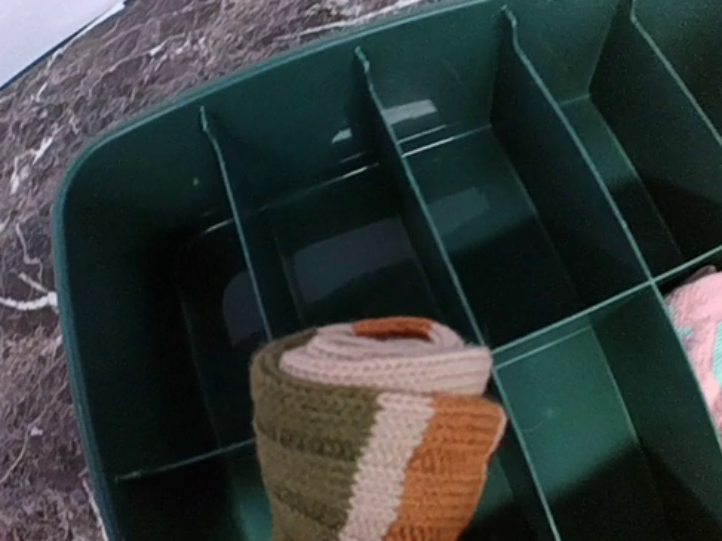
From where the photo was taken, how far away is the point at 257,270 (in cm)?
18.0

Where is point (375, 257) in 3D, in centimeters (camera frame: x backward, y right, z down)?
(-22.7, 0.7, -0.6)

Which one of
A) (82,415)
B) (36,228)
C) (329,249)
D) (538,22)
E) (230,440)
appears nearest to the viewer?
(82,415)

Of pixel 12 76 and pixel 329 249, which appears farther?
pixel 12 76

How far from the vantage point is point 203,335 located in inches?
8.88

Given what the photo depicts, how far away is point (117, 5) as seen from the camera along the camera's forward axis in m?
0.333

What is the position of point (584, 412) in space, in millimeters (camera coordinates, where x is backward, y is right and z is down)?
(-197, 95, 61)

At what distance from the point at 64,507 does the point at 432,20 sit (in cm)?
27.8

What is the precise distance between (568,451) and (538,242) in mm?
94

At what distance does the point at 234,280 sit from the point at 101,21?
0.788 ft

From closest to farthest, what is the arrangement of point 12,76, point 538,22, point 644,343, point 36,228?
point 644,343 < point 538,22 < point 36,228 < point 12,76

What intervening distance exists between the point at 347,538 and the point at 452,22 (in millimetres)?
175

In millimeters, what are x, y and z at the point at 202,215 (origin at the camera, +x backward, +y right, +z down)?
(-229, -74, -26)

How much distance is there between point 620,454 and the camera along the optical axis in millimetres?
189

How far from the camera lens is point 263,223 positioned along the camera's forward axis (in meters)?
0.223

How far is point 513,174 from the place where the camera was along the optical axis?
232 millimetres

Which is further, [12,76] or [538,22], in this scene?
[12,76]

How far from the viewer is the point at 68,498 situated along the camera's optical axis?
8.28 inches

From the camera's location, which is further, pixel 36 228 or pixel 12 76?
pixel 12 76

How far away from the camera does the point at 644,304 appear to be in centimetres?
15.4

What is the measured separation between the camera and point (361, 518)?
0.218 ft

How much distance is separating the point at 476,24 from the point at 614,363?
15.0cm

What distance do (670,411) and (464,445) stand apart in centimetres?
13.1
